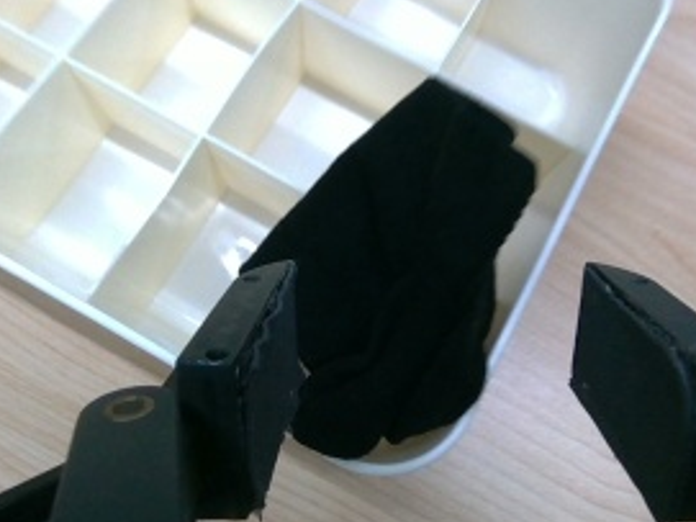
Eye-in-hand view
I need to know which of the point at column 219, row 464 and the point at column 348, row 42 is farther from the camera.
The point at column 348, row 42
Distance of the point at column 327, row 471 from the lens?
215 mm
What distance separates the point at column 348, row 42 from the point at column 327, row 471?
165 mm
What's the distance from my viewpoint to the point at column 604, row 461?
217 mm
